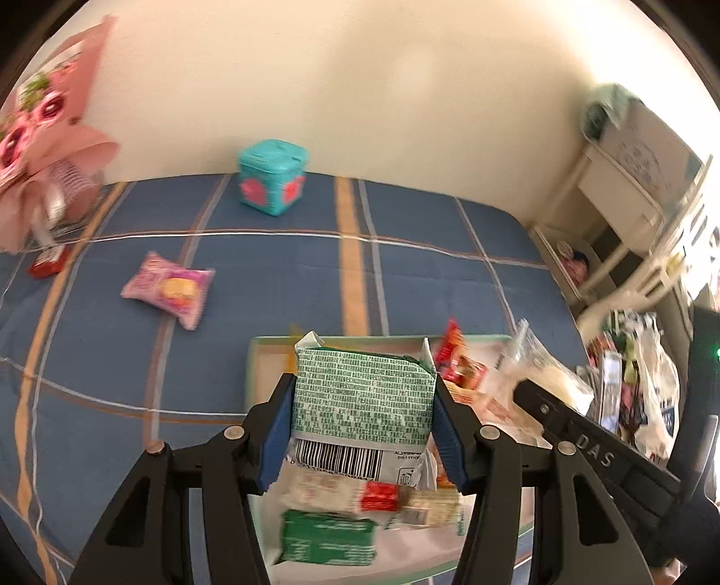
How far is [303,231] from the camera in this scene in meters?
0.354

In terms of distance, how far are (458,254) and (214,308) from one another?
1.142 ft

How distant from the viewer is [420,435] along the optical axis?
9.7 centimetres

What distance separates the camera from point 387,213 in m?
0.416

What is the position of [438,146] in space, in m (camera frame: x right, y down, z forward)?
(0.141, -0.292, 0.416)

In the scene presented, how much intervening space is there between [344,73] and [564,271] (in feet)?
1.865

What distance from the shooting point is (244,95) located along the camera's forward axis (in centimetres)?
29.7

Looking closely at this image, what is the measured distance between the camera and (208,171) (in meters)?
0.388

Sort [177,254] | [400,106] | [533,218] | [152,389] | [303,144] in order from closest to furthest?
1. [152,389]
2. [177,254]
3. [400,106]
4. [303,144]
5. [533,218]

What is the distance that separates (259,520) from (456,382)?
0.213 meters

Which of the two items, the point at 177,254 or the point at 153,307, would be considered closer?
the point at 153,307

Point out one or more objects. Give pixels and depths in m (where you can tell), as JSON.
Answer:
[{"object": "small red packet", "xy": [47, 263]}, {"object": "pink snack packet", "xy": [169, 288], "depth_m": 0.230}, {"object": "green-rimmed tray", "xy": [270, 347], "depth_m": 0.242}, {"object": "pink bouquet", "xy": [41, 149]}, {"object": "teal cube box", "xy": [272, 176], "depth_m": 0.304}]

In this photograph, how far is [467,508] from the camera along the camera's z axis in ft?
0.684

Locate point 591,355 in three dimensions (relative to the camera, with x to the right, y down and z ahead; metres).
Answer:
(0.438, 0.086, 0.381)

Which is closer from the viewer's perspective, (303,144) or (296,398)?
(296,398)

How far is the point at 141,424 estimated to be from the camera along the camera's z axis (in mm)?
182

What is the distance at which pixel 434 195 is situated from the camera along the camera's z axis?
19.37 inches

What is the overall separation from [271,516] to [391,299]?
0.261m
